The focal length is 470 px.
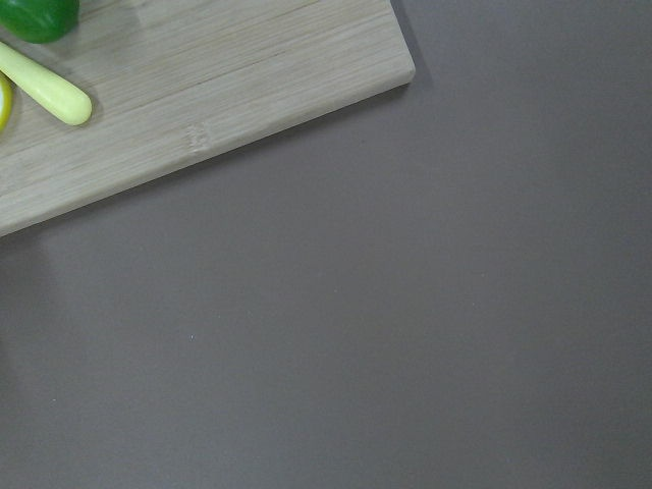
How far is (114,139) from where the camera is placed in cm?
29.5

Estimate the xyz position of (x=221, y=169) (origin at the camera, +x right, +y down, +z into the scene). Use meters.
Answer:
(-0.069, -0.051, 0.311)

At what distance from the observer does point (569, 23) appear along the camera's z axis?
314mm

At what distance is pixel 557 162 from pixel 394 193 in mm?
110

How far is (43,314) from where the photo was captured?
311mm

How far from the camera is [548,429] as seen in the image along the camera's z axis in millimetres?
312

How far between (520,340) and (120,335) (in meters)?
0.263

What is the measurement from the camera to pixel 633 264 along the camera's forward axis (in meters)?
0.313

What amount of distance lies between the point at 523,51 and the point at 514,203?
0.331 ft

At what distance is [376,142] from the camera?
31.2cm

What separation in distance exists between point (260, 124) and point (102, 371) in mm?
191

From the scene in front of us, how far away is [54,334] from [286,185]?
18.1 centimetres

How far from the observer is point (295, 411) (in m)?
0.311

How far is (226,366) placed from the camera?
0.311 metres

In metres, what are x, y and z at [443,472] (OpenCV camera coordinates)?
(0.077, 0.148, 0.312)

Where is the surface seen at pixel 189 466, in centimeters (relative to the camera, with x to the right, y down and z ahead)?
(-9.0, 14.4, 31.1)

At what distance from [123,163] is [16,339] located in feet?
0.453

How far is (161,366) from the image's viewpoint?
311 millimetres
